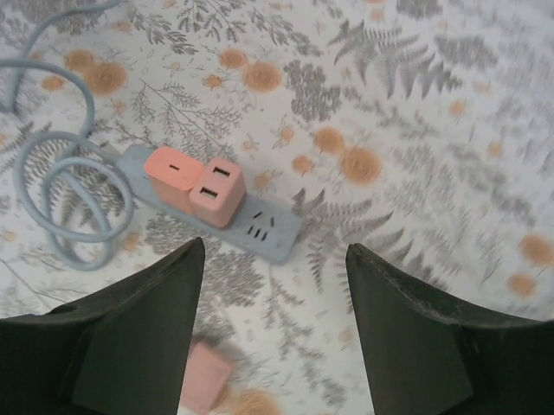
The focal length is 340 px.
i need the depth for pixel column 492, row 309 11.3in.
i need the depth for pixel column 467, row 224 12.4in.
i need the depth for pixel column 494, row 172 13.2in.
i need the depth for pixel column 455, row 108 14.3in.
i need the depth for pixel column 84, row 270 11.4in.
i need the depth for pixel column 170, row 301 4.1in.
